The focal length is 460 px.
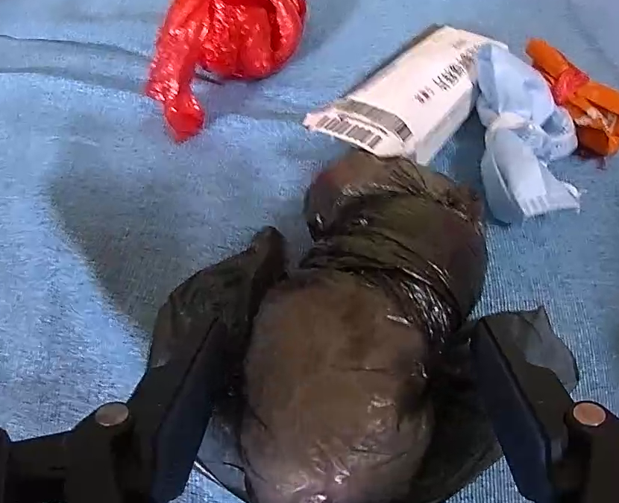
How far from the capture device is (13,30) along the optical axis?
0.805 ft

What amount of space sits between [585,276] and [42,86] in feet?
0.913

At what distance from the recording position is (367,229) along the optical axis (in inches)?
4.68

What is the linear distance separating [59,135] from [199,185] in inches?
3.14

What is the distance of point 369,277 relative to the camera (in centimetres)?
10.6

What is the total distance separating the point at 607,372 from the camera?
13.6 cm

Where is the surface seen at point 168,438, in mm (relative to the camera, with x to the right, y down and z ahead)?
(-25, 33, 74)

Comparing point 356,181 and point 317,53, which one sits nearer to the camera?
point 356,181

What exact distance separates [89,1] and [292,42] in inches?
6.73

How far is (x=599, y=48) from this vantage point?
24.4 cm

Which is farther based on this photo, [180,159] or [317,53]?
[317,53]

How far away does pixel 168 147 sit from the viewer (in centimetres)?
19.1

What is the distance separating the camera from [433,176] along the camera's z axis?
0.438 feet

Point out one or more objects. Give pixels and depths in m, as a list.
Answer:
- white carton (407,103): 0.164 m

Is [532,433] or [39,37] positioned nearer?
[532,433]

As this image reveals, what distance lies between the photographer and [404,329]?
9.8cm

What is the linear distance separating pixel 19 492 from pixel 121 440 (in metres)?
0.024

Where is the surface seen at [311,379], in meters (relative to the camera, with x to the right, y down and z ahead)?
(0.000, 0.026, 0.090)
